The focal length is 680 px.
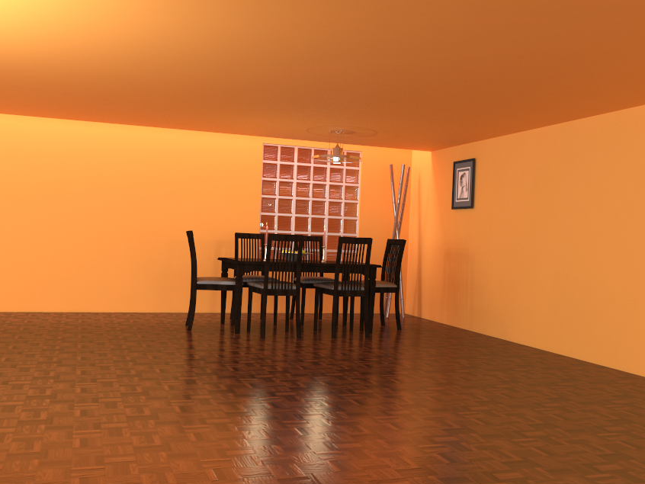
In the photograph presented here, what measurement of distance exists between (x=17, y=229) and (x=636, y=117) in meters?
5.09

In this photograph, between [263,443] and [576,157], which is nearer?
[263,443]

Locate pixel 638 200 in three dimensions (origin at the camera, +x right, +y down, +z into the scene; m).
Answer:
(2.02, -0.26, 4.37)

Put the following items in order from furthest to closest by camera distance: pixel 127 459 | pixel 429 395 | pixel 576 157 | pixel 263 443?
pixel 576 157, pixel 429 395, pixel 263 443, pixel 127 459

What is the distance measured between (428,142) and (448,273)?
127 centimetres

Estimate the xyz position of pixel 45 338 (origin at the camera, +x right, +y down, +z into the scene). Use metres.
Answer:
(-1.95, 0.68, 4.71)

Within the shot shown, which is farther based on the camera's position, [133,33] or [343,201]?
[343,201]

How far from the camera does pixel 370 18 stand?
284cm

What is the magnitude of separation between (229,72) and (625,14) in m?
2.10

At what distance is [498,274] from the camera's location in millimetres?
5773

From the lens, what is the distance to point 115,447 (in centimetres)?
242

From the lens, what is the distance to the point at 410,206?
24.1 ft

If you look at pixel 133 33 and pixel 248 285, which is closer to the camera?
pixel 133 33

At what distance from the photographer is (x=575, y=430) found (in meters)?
2.95

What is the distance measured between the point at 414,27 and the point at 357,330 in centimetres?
336

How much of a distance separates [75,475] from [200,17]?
1.89 metres

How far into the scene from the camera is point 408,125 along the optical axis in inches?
214

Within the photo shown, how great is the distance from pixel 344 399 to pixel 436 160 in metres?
4.01

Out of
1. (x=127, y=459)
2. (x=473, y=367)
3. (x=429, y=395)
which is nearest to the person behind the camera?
(x=127, y=459)

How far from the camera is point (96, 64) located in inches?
149

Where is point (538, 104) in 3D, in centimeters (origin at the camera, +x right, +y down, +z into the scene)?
(142, -90, 447)

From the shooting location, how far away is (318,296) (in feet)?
18.7

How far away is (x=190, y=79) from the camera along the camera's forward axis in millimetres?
4088
